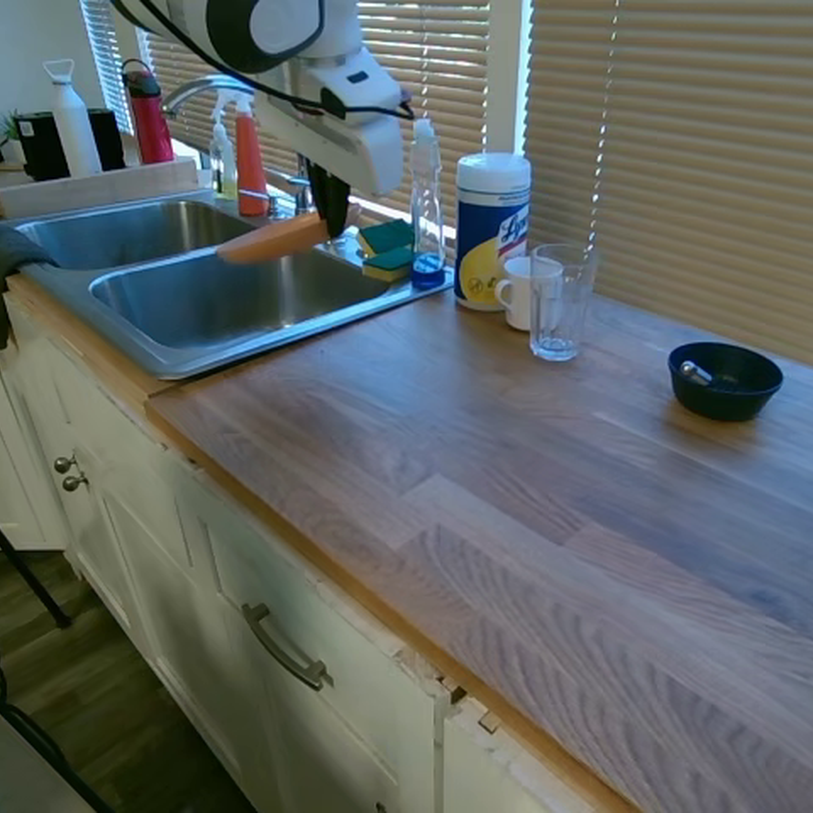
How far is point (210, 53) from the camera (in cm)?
53.5
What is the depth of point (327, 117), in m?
0.64
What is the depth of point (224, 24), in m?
0.50
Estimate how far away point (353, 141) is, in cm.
65.3
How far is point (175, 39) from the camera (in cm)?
55.7
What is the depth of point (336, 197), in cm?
74.1
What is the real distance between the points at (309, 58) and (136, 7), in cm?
14.3
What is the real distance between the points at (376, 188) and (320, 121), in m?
0.09
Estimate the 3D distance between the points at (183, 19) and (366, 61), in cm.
17.3
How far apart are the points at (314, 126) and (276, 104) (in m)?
0.06
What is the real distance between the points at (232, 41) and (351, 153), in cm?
16.7
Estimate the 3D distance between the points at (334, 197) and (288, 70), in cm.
14.8
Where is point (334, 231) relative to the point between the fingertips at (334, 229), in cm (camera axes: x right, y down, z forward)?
0.2, 0.5, -1.1
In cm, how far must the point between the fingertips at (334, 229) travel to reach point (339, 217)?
2.5
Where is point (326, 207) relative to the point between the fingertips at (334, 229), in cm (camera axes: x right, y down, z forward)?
-0.4, -1.6, -3.4
